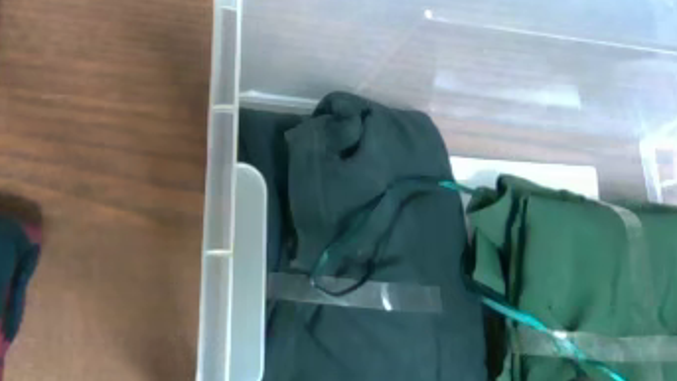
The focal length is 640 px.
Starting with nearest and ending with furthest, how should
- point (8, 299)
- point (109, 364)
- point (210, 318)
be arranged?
point (210, 318)
point (8, 299)
point (109, 364)

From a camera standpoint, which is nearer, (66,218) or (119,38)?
(66,218)

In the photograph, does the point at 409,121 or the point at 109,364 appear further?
the point at 409,121

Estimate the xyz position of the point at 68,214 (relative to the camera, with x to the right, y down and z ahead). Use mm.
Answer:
(-140, 12, 314)

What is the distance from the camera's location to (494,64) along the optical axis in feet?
1.134

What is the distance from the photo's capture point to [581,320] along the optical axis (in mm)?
326

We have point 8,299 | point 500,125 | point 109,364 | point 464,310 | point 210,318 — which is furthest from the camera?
point 500,125

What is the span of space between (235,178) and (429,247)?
5.22 inches

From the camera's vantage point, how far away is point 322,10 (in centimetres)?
29.3

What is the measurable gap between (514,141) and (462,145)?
35 mm

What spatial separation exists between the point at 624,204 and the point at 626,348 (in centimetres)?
7.8

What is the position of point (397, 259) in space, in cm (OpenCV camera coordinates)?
(2.7, 3.3, 31.7)

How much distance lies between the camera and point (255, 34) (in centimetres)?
30.2

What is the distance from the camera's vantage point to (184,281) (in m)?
0.325

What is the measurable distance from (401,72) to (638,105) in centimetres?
15.0

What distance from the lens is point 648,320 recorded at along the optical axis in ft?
1.109

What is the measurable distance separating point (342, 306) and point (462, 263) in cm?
7.1

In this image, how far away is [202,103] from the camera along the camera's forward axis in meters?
0.357

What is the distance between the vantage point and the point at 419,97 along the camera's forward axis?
1.234 ft

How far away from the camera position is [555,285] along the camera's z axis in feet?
1.058

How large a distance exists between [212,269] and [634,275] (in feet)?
0.752

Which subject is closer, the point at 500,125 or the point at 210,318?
the point at 210,318

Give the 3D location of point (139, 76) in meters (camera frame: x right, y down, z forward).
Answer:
(-0.112, -0.065, 0.349)
